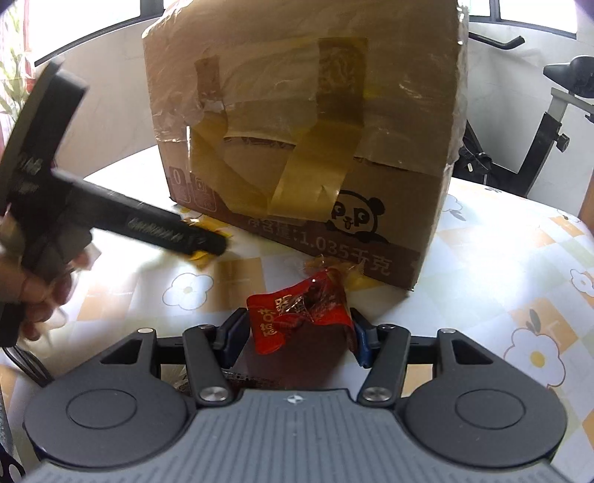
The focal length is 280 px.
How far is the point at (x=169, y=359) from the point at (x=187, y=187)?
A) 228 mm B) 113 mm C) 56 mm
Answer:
A) 228 mm
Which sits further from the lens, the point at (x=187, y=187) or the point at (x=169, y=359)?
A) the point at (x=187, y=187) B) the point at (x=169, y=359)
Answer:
A) the point at (x=187, y=187)
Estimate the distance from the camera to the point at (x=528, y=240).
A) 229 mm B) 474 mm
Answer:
A) 229 mm
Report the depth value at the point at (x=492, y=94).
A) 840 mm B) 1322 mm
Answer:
A) 840 mm
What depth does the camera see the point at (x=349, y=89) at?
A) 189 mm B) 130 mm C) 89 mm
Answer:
B) 130 mm
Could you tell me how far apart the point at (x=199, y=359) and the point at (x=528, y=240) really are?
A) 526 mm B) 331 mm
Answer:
B) 331 mm
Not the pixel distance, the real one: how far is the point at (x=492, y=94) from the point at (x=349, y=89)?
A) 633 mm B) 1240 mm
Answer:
B) 1240 mm
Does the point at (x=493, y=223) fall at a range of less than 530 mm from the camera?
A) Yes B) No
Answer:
A) Yes
